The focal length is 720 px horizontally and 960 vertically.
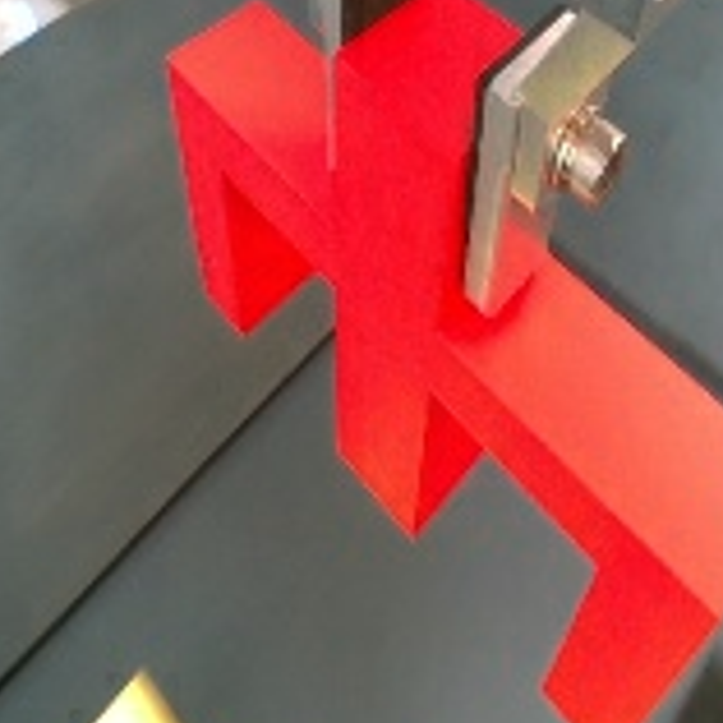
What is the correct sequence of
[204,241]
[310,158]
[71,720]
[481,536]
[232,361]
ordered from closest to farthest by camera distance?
[310,158], [204,241], [71,720], [481,536], [232,361]

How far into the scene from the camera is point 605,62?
4.51 inches

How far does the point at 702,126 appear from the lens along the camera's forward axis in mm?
471

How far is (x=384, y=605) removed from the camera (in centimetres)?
41.2

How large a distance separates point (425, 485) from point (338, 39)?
3.66 inches

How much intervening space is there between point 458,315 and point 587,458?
1.36 inches

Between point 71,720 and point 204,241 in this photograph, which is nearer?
point 204,241

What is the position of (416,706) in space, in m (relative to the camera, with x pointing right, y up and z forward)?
(0.030, -0.138, 0.384)

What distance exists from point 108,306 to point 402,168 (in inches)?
12.68

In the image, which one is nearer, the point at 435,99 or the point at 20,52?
the point at 435,99

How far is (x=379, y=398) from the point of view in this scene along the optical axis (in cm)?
18.4

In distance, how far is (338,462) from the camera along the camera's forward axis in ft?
1.500

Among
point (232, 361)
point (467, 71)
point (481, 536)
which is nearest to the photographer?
point (467, 71)

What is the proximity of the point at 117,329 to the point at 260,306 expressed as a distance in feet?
0.690

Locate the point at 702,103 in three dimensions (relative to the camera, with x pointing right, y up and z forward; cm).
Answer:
(22.9, 13.0, 47.1)

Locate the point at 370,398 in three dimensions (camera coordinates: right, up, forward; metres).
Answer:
(0.003, -0.007, 0.188)

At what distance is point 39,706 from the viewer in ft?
1.287

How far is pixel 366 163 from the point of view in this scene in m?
0.145

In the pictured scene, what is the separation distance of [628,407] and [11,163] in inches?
14.04

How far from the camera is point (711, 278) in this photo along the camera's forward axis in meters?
0.469

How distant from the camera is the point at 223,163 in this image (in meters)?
0.194

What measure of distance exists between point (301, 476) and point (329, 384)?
56 millimetres

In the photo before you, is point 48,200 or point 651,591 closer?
point 651,591
